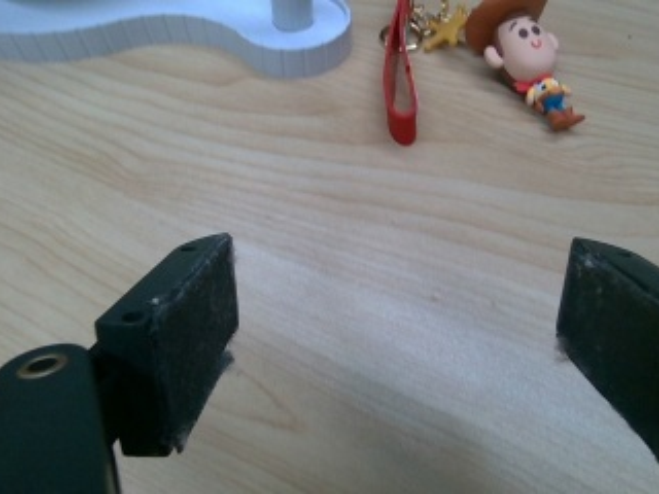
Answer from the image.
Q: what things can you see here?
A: a cowboy figure keychain with a red strap and gold charms, part of a pale grey-white stand, and two dark gripper jaws on a wood-grain surface.
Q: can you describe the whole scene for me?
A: the camera looks down at a light wood-grain surface, with two dark gripper jaws spread apart at the left and right. at the top there's a cowboy figure keychain with a red strap and gold bits on the right, and part of a pale base with a wavy edge on the left. the middle of the surface is clear.
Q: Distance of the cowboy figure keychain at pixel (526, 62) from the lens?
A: 19.4 centimeters
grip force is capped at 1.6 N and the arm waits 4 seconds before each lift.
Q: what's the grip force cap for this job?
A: 1.6 N
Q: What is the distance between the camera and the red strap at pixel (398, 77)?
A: 21.7 centimeters
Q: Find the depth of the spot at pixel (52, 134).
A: 20.1 centimeters
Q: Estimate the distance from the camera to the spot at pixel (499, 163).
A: 18.3 centimeters
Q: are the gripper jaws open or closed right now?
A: open, with nothing between them
